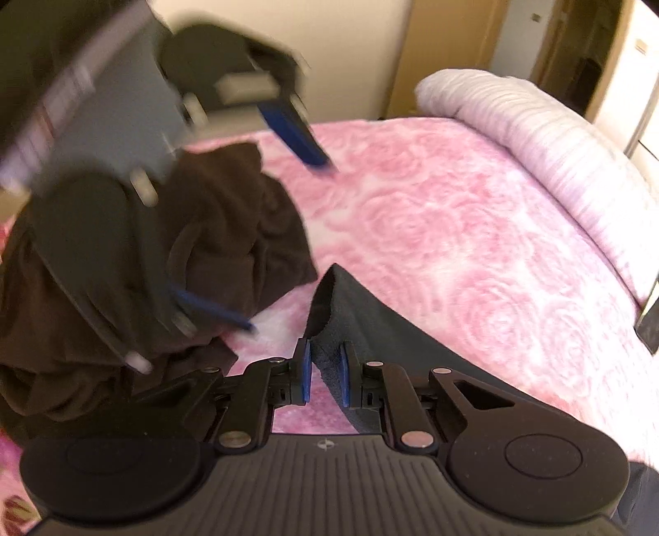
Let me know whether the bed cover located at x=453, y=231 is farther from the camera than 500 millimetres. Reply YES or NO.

NO

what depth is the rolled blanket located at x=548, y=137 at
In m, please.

0.431 metres

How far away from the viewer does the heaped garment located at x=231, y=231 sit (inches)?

8.0 inches

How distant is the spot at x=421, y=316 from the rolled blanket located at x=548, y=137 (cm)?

51.3 centimetres

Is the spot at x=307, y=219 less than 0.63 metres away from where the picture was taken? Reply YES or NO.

YES

